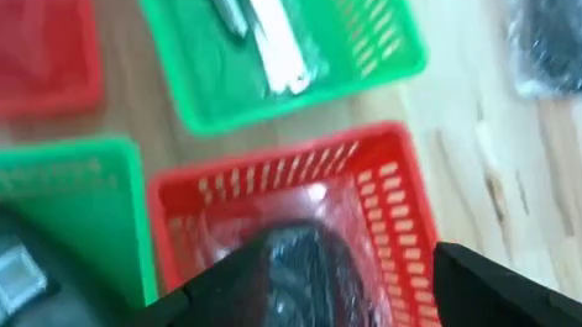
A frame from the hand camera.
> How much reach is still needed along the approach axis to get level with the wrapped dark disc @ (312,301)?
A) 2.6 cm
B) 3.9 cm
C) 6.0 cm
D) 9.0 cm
C
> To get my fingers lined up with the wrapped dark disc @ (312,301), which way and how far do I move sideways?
Left 1.1 cm.
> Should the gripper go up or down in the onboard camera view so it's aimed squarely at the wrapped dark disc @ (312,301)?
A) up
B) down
B
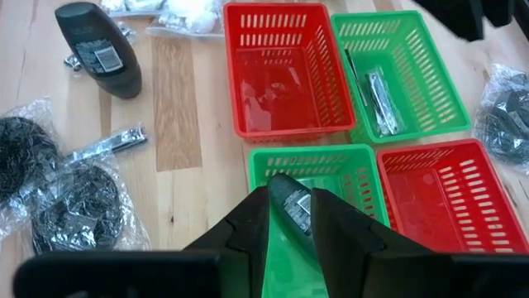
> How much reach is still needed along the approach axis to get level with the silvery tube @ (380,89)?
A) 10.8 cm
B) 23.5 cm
B
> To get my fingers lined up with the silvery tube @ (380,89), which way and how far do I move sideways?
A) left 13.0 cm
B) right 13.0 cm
B
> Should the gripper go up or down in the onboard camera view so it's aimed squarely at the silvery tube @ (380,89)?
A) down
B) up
B
